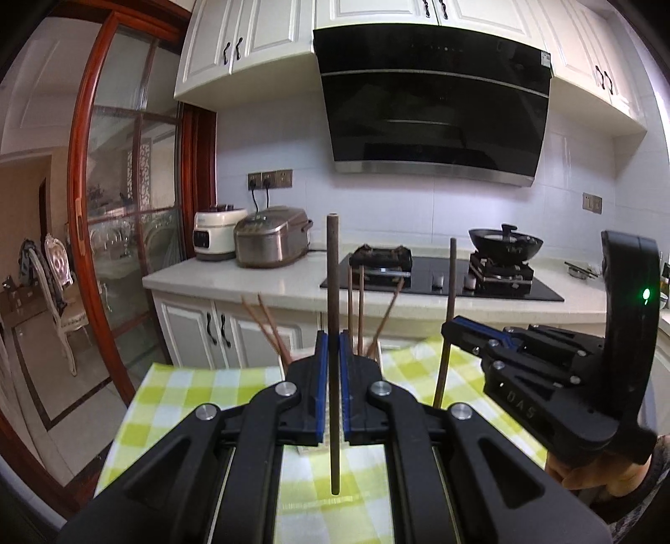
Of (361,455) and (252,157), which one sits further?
(252,157)

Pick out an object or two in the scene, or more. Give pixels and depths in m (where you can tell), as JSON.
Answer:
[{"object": "kitchen counter", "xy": [260, 280], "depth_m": 0.817}, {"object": "black hob", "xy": [440, 285], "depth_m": 0.701}, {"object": "wok", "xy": [505, 243], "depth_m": 0.692}, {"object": "brown chopstick", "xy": [334, 293]}]

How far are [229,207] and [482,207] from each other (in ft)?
3.929

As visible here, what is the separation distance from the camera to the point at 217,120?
118.9 cm

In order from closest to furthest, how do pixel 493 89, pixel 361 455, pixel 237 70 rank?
pixel 361 455 → pixel 493 89 → pixel 237 70

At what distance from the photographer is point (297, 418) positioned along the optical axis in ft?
0.218

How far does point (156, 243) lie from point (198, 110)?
0.801 meters

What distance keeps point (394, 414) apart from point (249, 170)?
1.395m

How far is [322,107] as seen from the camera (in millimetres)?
1055

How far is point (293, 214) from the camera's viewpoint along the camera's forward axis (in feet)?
3.239

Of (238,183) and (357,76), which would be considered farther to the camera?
(238,183)

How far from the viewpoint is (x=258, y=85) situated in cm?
91.5

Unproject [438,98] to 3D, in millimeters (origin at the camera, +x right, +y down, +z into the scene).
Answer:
(376, -642, 721)

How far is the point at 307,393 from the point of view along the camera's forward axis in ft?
0.254

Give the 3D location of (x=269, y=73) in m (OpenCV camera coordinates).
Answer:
(-0.270, -0.836, 0.800)

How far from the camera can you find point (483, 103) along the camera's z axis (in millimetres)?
678

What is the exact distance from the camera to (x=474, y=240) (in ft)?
2.703

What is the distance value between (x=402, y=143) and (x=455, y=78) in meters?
0.355
